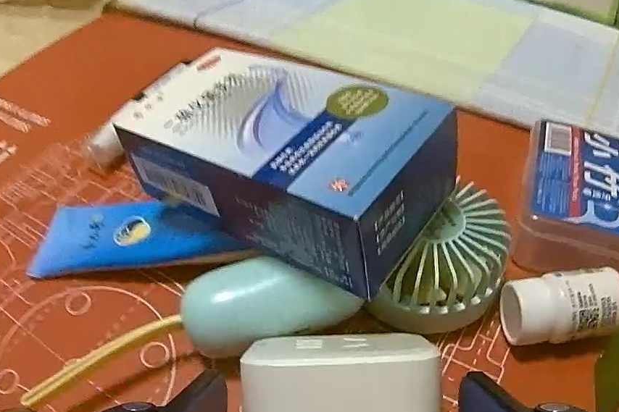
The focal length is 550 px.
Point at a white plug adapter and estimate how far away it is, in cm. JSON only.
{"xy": [313, 392], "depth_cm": 12.9}
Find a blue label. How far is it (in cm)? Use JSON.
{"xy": [583, 177], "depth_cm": 22.6}
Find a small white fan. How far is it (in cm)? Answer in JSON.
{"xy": [450, 275], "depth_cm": 19.1}
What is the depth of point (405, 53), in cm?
34.9
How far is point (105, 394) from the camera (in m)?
0.19
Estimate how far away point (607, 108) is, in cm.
30.9
